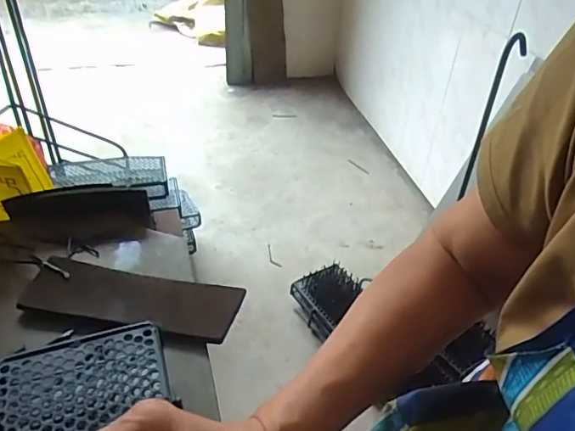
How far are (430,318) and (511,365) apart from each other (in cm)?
8.6

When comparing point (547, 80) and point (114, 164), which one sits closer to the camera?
point (547, 80)

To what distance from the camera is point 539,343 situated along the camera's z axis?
9.91 inches

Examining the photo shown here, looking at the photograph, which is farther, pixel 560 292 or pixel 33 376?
pixel 33 376

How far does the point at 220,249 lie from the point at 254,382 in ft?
1.47

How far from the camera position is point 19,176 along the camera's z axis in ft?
2.22

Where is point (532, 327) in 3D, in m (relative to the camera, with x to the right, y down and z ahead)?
(0.141, 0.065, 0.285)

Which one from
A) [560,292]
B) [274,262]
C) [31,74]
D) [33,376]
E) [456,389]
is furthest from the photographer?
[274,262]

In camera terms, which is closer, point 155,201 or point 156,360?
point 156,360

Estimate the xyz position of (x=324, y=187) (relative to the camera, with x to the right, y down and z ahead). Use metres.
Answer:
(0.126, -0.096, 1.684)

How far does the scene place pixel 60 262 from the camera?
2.106 ft

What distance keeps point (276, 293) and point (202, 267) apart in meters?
0.22

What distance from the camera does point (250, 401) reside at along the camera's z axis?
43.18 inches

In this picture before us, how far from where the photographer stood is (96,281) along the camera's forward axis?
0.63 m

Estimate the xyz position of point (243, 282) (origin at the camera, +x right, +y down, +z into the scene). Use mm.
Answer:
(-121, 183, 1378)

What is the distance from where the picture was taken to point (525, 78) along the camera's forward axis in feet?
3.71

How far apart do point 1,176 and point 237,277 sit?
2.566 feet

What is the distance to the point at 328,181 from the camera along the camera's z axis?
1.69m

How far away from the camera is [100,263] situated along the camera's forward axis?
668 millimetres

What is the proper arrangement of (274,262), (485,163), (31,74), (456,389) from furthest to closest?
(274,262), (31,74), (456,389), (485,163)

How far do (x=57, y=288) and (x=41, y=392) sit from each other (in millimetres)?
205

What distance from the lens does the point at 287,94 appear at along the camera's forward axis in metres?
2.16

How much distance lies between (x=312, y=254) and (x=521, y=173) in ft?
3.81
